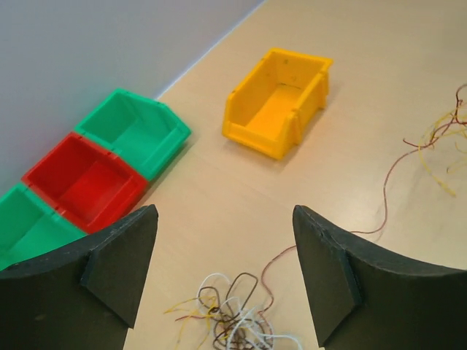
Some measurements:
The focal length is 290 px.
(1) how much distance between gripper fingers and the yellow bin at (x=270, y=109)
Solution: Estimated at 41cm.
